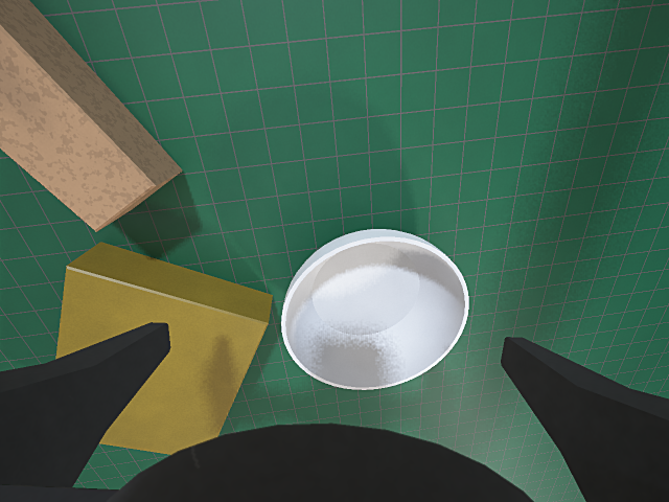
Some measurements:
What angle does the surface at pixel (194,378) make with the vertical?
Approx. 90 deg
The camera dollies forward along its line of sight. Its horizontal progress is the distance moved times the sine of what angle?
Approx. 27 deg
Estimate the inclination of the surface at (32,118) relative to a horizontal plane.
Approx. 0 deg
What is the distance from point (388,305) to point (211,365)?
Approx. 10.0 cm
